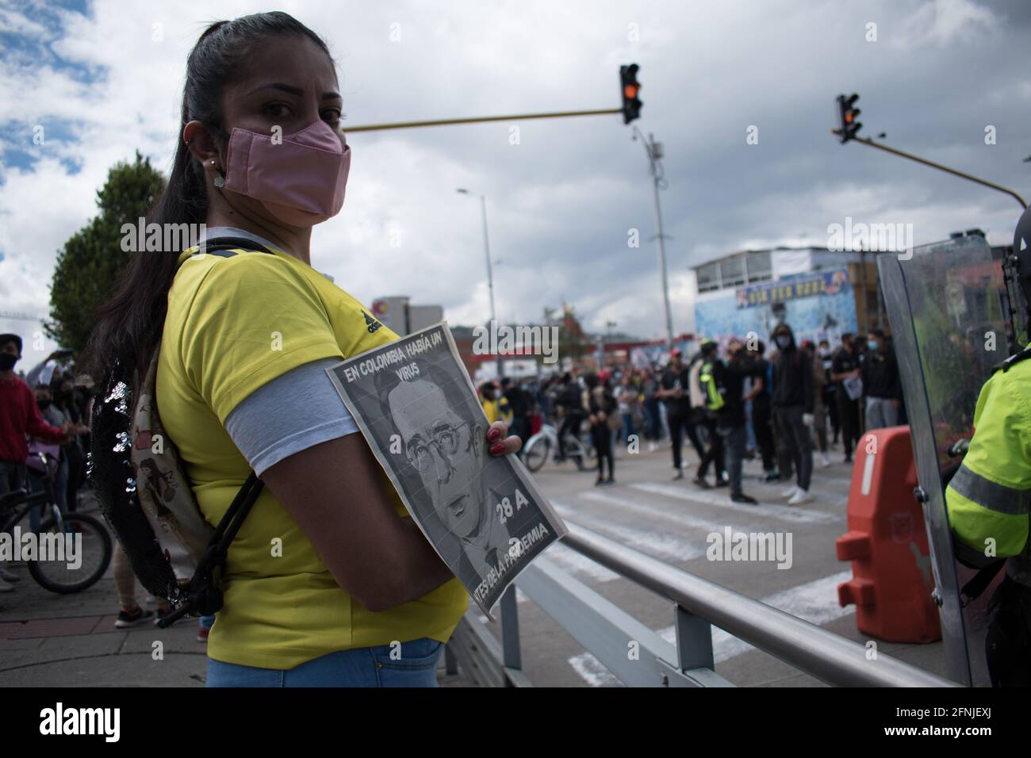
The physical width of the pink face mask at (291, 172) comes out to fifteen centimetres.
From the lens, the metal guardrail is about one hundred sixty-four centimetres away.
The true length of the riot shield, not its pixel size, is eighty-eight centimetres.
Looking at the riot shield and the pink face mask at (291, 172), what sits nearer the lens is the pink face mask.
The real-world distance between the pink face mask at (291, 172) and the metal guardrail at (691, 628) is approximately ninety-seven centimetres.
